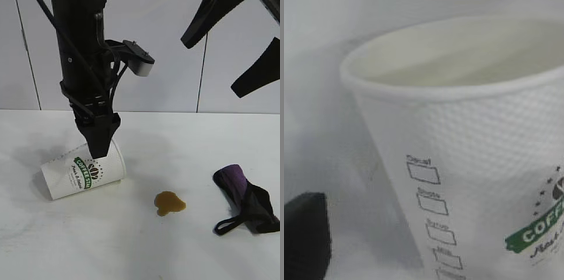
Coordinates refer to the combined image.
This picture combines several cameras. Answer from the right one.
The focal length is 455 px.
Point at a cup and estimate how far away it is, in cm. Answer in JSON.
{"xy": [473, 182], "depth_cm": 14.4}
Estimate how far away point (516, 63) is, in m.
0.194
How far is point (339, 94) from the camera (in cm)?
21.7
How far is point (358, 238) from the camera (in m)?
0.253
